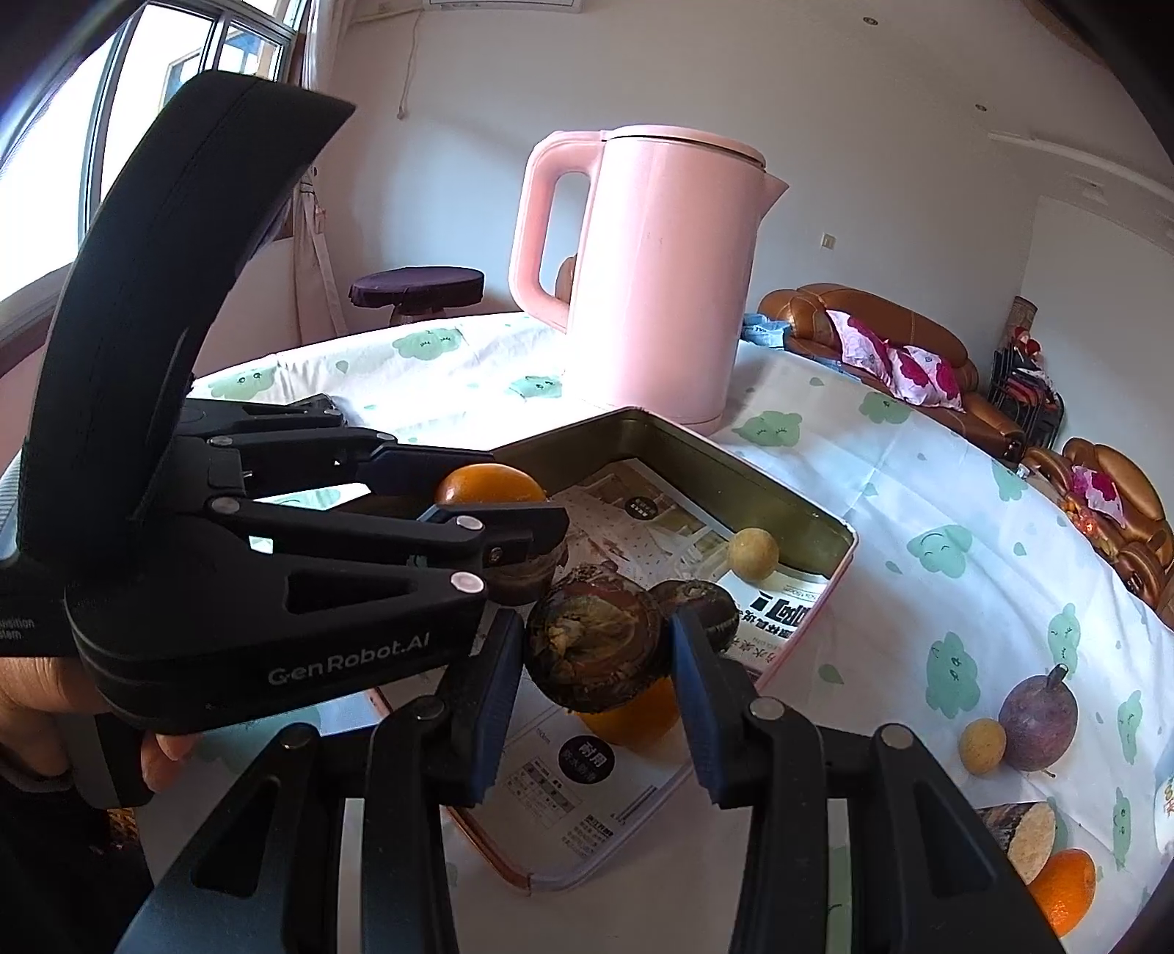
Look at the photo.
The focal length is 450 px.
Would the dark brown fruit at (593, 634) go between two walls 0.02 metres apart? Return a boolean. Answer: False
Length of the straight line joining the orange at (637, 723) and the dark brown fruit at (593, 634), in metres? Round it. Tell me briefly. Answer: ~0.05 metres
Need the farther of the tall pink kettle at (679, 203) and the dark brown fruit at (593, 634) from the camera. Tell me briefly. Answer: The tall pink kettle is farther.
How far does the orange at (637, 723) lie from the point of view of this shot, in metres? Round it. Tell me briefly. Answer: Roughly 0.13 metres.
